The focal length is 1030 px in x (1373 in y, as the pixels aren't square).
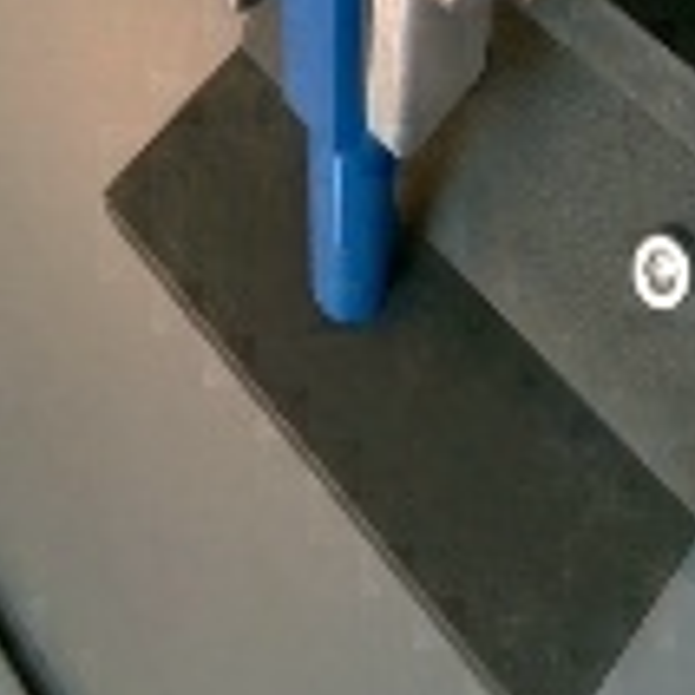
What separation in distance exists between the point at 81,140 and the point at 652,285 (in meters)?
0.16

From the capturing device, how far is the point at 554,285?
0.620 ft

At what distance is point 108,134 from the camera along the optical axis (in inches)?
10.40

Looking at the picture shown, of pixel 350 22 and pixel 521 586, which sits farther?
pixel 521 586

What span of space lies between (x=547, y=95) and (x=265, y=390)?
0.07 meters

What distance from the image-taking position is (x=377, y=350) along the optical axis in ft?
0.64

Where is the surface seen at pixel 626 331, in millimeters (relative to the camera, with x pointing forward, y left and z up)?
(182, -49, 3)

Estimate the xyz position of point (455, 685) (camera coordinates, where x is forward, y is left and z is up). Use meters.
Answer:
(0.227, -0.023, -0.054)

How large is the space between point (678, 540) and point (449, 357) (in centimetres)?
4.6

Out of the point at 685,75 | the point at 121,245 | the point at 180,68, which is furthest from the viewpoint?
the point at 121,245

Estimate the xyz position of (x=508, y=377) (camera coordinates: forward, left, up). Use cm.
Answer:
(19.2, -2.9, -0.4)

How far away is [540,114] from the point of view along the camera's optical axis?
184 mm

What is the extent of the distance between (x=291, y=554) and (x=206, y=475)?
29 millimetres

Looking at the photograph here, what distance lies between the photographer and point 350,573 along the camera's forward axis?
0.24 metres

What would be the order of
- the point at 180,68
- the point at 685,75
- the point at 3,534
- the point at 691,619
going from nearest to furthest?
the point at 685,75
the point at 691,619
the point at 180,68
the point at 3,534

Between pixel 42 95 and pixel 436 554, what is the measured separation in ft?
0.53

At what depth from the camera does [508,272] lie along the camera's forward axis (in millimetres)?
194

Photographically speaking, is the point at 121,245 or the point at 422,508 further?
the point at 121,245

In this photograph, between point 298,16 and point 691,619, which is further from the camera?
point 691,619

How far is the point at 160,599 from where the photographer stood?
282 millimetres

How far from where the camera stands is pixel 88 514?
296 mm

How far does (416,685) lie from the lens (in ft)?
0.77
